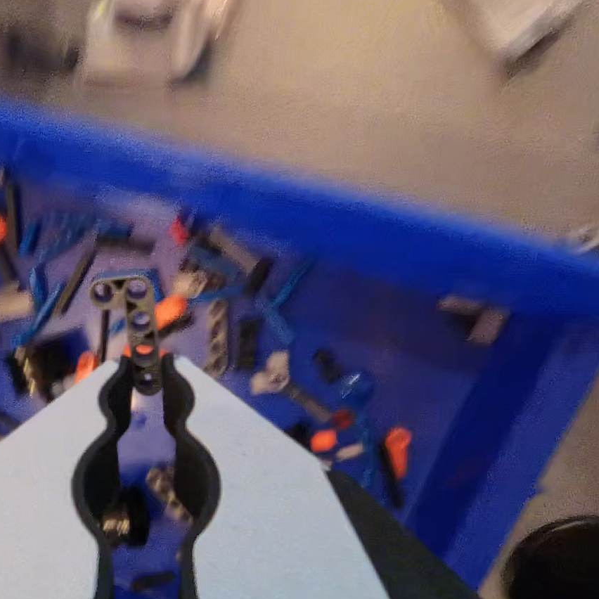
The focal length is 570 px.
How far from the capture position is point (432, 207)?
253 mm

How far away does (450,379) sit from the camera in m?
0.25

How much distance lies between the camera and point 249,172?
14.7 cm

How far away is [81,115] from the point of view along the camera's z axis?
251mm

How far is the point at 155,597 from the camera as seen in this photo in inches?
10.29

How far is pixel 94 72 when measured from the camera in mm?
245

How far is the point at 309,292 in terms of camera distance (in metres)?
0.25

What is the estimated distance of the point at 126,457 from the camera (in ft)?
0.85

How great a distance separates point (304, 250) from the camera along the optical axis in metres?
0.24
